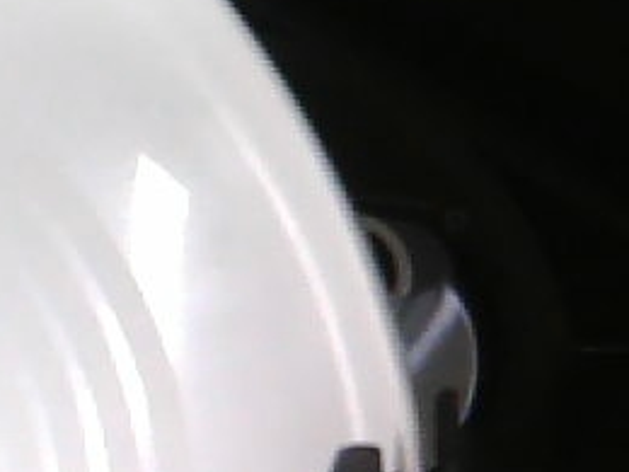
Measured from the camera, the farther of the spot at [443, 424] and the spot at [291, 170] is the spot at [291, 170].
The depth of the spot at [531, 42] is 7 in.
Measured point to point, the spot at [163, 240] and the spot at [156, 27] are 1 in apart.
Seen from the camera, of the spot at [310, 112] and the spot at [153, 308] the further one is the spot at [310, 112].
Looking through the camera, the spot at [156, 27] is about 5 in away.
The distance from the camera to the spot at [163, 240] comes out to 5 in.
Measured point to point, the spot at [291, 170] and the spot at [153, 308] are 1 in apart.
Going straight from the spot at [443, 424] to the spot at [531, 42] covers 4 in.
